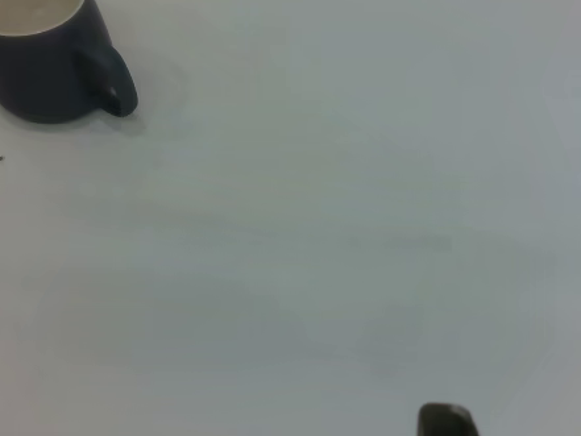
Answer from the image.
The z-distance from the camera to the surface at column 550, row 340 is 51.2 cm.
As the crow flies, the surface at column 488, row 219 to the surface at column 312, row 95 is 16.7 cm.
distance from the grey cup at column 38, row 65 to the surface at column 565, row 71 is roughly 39.8 cm
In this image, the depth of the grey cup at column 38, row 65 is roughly 54.8 cm.
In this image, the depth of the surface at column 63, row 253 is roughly 54.7 cm.
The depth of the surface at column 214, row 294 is 53.0 cm.
